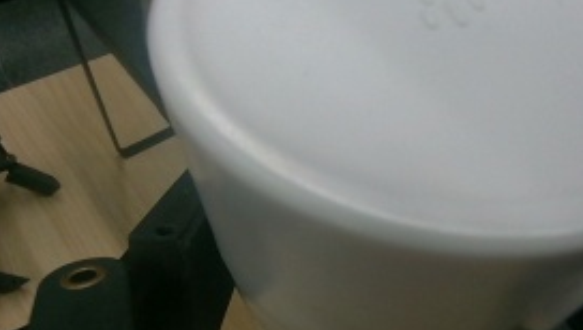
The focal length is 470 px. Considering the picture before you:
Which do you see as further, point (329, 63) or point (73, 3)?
point (73, 3)

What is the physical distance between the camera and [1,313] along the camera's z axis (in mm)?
375

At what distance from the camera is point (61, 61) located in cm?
143.1

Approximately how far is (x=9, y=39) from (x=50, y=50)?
13.0 centimetres

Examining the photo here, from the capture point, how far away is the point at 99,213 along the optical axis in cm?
43.0

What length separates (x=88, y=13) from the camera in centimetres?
27.6

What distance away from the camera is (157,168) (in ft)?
1.513

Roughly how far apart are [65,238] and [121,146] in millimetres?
104

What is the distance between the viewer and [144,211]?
432 mm

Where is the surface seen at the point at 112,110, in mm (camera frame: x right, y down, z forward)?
(-184, -57, 505)

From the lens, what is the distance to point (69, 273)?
72mm

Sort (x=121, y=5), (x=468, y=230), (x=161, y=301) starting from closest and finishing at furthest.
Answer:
(x=468, y=230)
(x=161, y=301)
(x=121, y=5)

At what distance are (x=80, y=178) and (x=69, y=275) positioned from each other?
1.357 feet

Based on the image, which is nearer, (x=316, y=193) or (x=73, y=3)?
(x=316, y=193)

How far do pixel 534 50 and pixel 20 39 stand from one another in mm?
1692

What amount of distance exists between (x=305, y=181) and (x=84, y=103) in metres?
0.520

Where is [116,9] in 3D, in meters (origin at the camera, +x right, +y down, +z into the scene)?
(-0.099, -0.089, 0.276)

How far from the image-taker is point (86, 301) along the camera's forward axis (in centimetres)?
6.6

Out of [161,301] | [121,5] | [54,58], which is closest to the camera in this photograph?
[161,301]

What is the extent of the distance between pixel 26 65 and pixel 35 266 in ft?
3.967

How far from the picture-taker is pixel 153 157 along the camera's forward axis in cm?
47.0

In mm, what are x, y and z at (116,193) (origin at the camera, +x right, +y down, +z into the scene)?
(-156, 26, 443)

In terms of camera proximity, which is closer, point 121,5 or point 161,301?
point 161,301
